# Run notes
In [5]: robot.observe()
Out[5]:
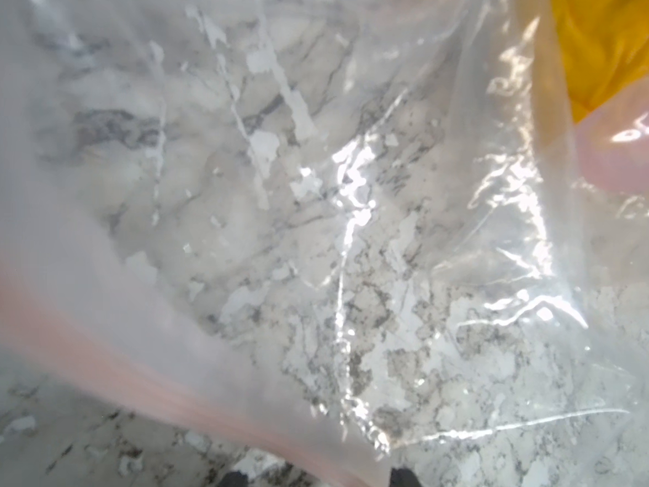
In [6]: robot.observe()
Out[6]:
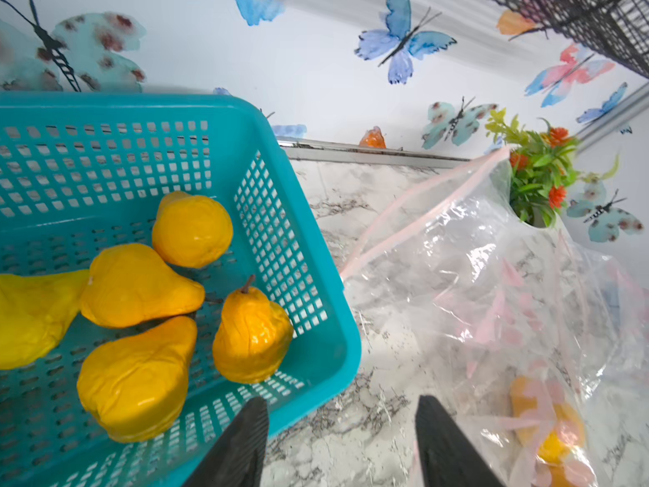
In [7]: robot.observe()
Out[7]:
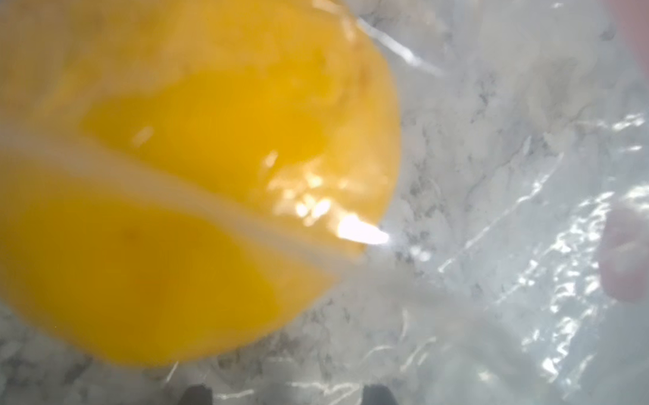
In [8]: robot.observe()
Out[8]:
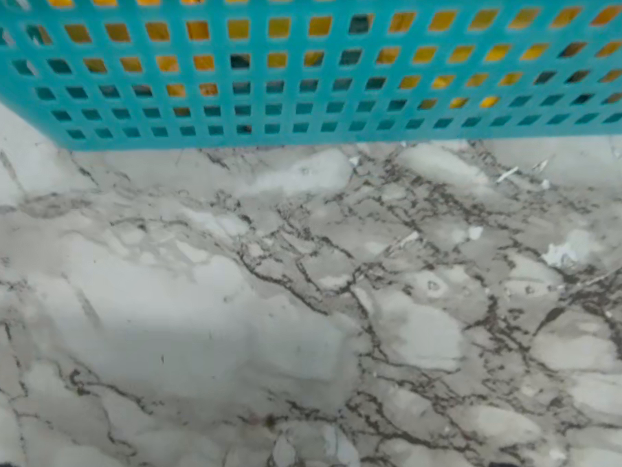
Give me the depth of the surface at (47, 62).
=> 123 mm
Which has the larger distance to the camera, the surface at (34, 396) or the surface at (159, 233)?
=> the surface at (159, 233)
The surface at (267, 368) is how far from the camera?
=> 157 mm
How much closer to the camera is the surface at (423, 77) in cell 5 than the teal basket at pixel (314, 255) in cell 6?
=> 106 mm
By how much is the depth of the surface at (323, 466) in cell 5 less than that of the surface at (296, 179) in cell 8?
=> 87 mm
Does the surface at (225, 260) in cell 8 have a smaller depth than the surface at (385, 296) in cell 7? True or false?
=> false
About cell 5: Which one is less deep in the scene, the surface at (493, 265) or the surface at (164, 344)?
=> the surface at (164, 344)
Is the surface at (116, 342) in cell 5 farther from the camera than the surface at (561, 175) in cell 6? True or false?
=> false
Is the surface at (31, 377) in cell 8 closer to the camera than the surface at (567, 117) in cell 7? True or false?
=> true
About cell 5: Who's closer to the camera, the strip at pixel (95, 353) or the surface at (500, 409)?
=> the strip at pixel (95, 353)
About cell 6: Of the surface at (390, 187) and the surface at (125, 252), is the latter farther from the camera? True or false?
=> false
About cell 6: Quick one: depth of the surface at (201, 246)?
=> 257 mm
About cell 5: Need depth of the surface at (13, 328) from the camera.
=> 73 mm
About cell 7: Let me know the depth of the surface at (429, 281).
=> 149 mm
